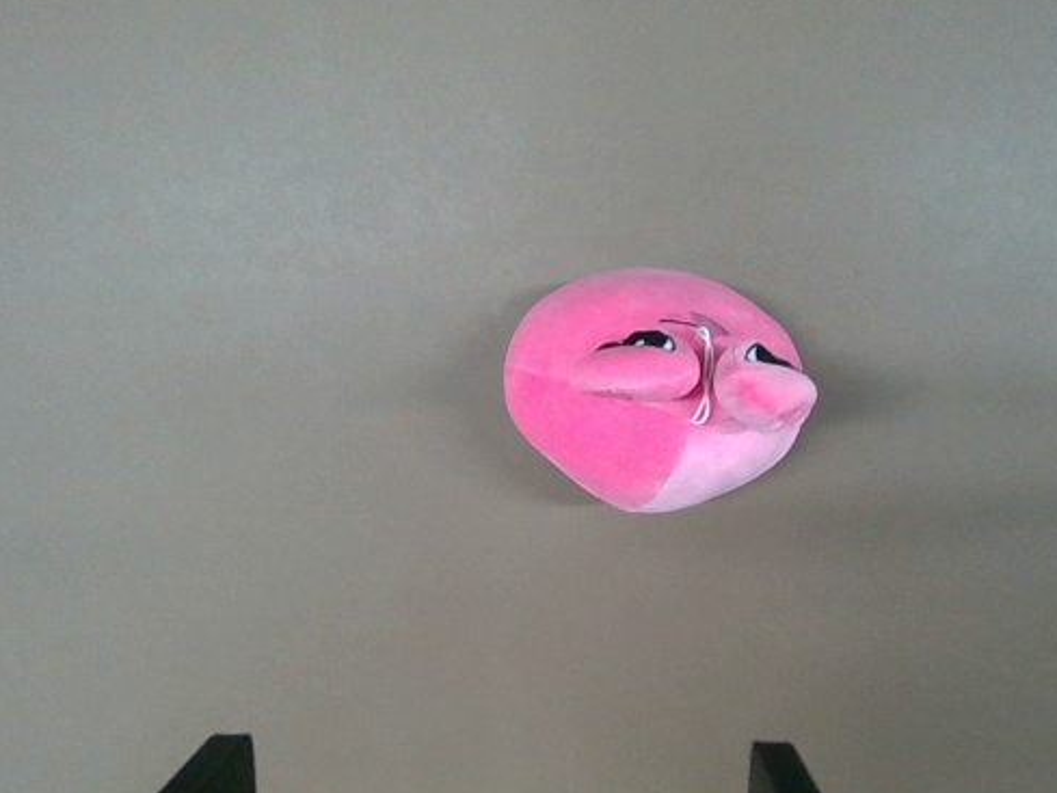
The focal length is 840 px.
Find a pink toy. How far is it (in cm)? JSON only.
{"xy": [658, 383], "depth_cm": 40.6}
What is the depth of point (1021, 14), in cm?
51.8
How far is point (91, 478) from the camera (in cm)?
62.2
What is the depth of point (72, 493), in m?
0.626
